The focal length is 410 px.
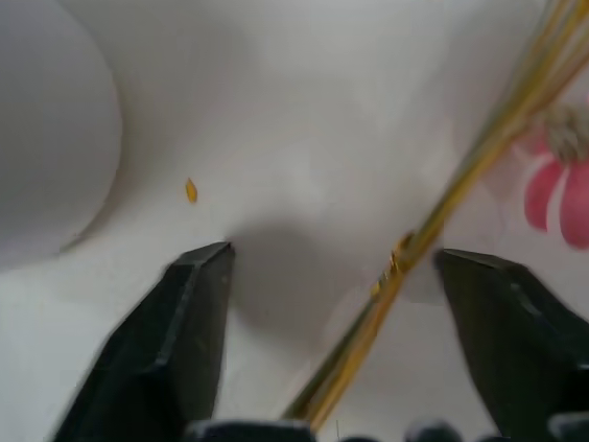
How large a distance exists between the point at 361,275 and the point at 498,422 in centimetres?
4.3

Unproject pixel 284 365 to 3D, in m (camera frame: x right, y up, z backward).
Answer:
(-0.002, -0.037, -0.105)

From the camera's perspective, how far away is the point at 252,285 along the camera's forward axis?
0.107 metres

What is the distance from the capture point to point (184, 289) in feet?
0.236

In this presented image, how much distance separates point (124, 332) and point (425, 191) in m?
0.075

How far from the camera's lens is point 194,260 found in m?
0.082

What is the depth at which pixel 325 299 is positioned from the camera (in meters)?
0.106

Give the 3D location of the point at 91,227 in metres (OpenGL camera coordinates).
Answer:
(-0.054, -0.002, -0.111)

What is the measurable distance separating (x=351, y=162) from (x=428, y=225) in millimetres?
25

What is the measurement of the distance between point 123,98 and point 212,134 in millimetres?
25

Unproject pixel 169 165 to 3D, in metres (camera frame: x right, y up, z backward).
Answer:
(-0.033, 0.015, -0.109)

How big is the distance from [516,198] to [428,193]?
21 millimetres

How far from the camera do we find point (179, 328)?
0.065 metres

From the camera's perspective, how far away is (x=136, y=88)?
10.9cm

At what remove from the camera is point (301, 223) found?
10.7 centimetres

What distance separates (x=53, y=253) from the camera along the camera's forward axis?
0.360ft

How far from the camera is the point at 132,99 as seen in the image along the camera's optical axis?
109 mm

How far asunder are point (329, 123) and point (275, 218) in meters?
0.028
